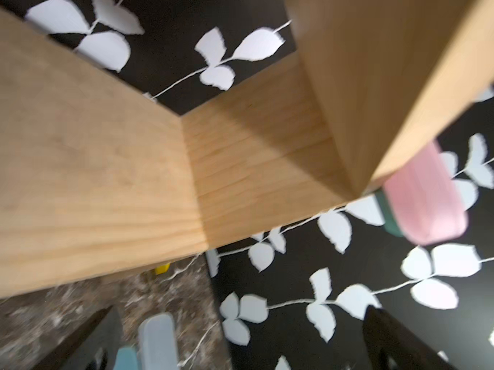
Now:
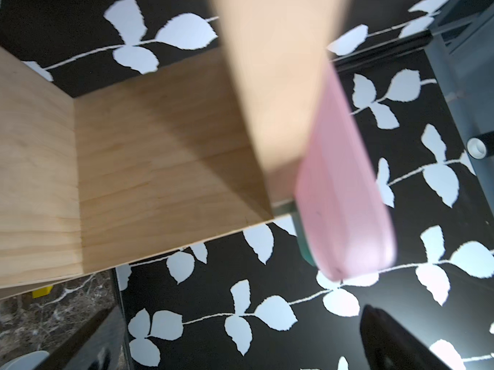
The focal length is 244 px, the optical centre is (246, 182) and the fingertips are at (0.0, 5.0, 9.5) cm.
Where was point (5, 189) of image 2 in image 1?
[158, 193]
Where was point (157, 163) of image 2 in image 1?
[251, 161]
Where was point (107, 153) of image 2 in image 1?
[211, 157]
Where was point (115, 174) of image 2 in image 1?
[220, 173]
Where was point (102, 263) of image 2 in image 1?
[221, 240]
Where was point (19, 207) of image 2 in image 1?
[168, 204]
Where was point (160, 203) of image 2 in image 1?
[258, 193]
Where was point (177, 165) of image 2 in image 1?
[267, 162]
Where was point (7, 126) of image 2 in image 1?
[153, 150]
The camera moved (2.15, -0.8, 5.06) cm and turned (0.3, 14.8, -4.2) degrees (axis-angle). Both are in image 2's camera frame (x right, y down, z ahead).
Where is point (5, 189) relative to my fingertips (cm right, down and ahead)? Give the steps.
Same point in image 1: (158, 193)
Lens distortion: small
Corrected for the turn = (158, 193) rotated by (-0.3, -14.8, 4.2) degrees = (77, 186)
Disparity in x = 77 - 5 = 72 px
Pixels from centre = 77 - 246 = -169 px
Depth = (focal length * move right - pixels from centre * move ahead) / disparity = (244 * 2.15 - (-169) * 5.06) / 72 = (524.6 - (-855.14)) / 72 = 1379.74 / 72 = 19.2 cm
Right of the camera = (x - centre x) * depth / focal length = (5 - 246) * 19.2 / 244 = -19.0 cm
Down from the camera = (y - centre y) * depth / focal length = (189 - 182) * 19.2 / 244 = 0.6 cm
From the fingertips = (right, down, depth) - fingertips = (-19.0, 0.6, 19.2) - (0.0, 5.0, 9.5) = (-19.0, -4.4, 9.7) cm
If I closed now, would that point be between the fingertips? no
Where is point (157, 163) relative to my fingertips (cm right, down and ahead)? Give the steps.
Same point in image 1: (251, 161)
Lens distortion: small
Corrected for the turn = (251, 161) rotated by (-0.3, -14.8, 4.2) degrees = (188, 160)
Disparity in x = 188 - 157 = 31 px
Pixels from centre = 188 - 246 = -58 px
Depth = (focal length * move right - pixels from centre * move ahead) / disparity = (244 * 2.15 - (-58) * 5.06) / 31 = (524.6 - (-293.48)) / 31 = 818.08 / 31 = 26.4 cm
Right of the camera ≈ -9.6 cm
Down from the camera ≈ -1.9 cm
From the fingertips = (right, down, depth) - fingertips = (-9.6, -1.9, 26.4) - (0.0, 5.0, 9.5) = (-9.6, -6.9, 16.9) cm
If I closed now, would that point be between the fingertips? no
